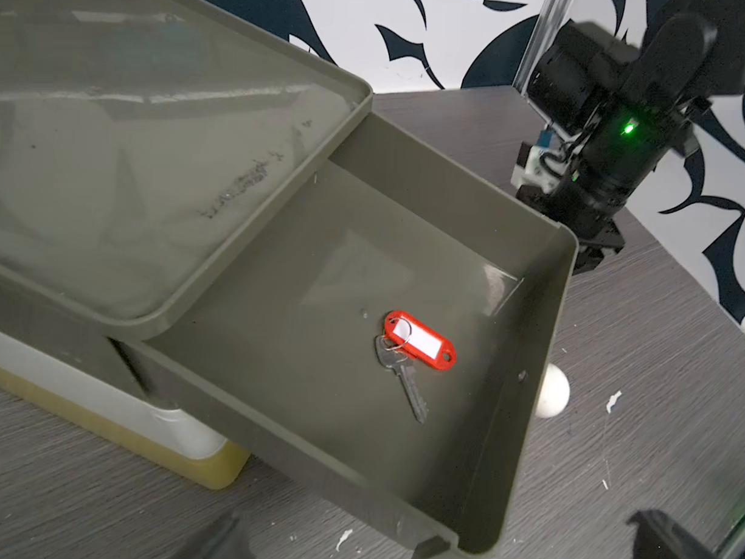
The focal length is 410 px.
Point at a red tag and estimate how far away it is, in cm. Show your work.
Location: (408, 333)
Endpoints: (385, 319), (454, 364)
Size in the image = √((454 - 385)² + (364 - 319)²) = 82 px
True size ≈ 4.9 cm
Depth = focal length · true size / size in the image = 410 · 4.9 / 82 = 24.5 cm
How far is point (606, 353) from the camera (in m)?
0.489
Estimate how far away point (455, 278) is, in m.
0.286
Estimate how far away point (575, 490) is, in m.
0.381
